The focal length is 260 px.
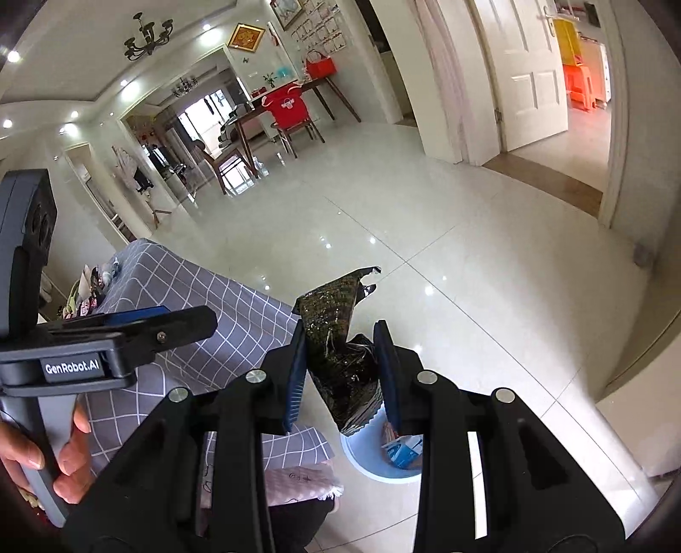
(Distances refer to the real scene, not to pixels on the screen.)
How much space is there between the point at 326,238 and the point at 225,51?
4.138 metres

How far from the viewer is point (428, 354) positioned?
75.7 cm

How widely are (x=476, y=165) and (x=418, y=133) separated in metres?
0.847

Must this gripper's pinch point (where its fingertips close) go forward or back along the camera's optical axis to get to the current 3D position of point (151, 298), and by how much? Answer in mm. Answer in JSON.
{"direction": "forward", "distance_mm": 145}

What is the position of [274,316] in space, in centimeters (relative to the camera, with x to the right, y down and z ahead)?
(-14.5, 11.5, 54.1)

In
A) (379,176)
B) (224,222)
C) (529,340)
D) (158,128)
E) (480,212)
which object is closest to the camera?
(529,340)

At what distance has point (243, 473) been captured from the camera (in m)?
0.040

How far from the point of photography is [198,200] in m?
3.394

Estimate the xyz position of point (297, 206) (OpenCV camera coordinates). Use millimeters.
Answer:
(-319, -400, 1827)

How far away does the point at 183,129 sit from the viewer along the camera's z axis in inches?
157.77

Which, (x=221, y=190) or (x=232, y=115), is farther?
(x=232, y=115)

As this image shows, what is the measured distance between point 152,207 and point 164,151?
4.222 feet

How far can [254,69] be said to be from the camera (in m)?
3.347

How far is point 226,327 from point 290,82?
4.371m

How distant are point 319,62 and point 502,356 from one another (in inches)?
126.12

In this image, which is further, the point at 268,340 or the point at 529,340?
the point at 529,340

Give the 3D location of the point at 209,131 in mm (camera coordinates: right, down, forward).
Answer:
(-2591, -2557, 4209)

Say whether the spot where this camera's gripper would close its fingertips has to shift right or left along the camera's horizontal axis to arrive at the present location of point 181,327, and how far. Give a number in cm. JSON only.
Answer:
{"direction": "left", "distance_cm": 7.6}

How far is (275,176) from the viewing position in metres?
2.538

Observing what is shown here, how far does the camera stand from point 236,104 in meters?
4.009

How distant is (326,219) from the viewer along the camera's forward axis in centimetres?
153.5

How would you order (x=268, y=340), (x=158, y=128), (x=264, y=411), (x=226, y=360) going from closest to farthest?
(x=264, y=411) → (x=226, y=360) → (x=268, y=340) → (x=158, y=128)

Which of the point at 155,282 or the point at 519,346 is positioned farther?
the point at 519,346

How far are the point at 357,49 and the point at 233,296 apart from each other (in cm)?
259.6

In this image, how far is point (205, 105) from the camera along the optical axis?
154.47 inches

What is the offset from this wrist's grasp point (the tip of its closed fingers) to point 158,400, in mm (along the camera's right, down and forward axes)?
(-203, 116, 78)

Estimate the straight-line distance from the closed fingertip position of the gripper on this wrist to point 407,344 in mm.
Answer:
751
